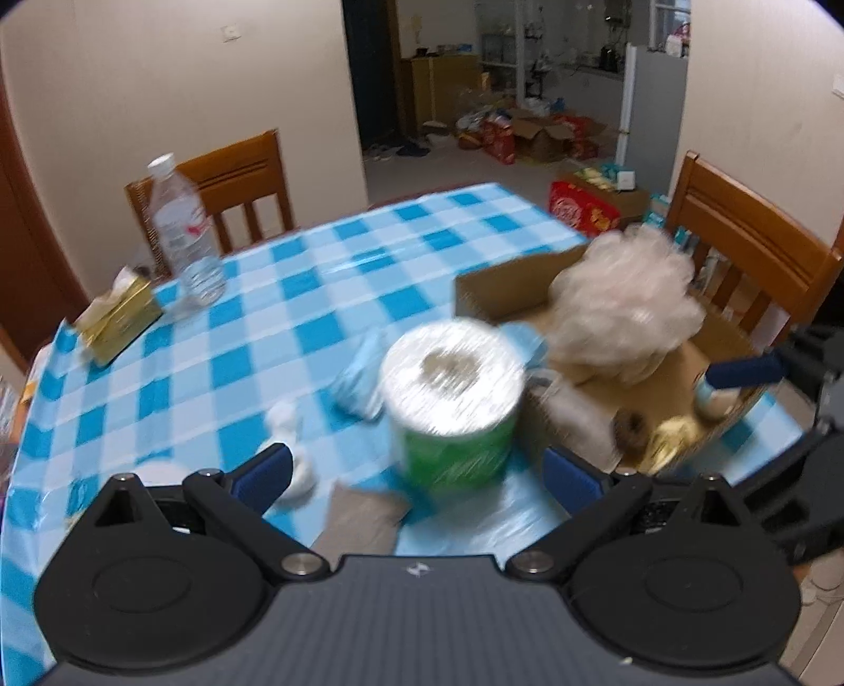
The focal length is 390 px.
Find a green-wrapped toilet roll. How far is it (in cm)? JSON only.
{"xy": [453, 401], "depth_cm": 25.2}
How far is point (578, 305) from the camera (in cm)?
33.2
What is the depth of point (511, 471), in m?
0.319
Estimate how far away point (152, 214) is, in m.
0.403
